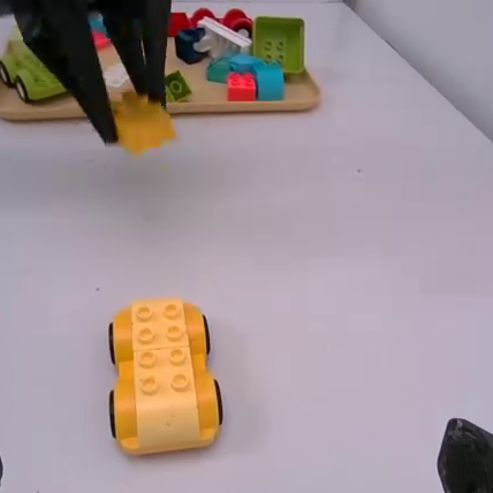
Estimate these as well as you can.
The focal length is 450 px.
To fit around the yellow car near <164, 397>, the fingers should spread 2 inches.
